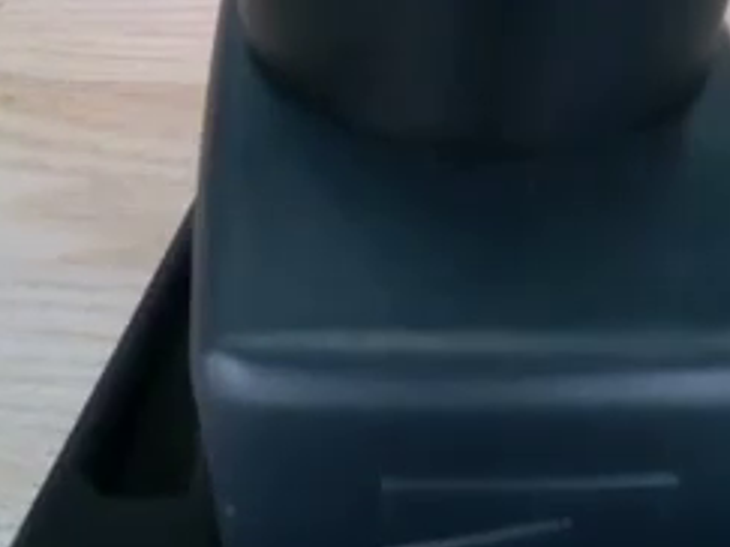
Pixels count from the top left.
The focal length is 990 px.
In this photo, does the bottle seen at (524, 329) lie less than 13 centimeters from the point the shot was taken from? Yep.
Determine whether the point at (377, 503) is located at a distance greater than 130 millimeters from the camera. Nope.
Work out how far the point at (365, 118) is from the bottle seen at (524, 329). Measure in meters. Roughly 0.019 meters in a straight line.
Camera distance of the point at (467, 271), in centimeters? 6.0 centimeters, roughly.
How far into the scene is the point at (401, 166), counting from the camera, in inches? 2.6 inches, roughly.
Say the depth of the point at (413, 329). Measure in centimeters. Depth: 5.8 centimeters.
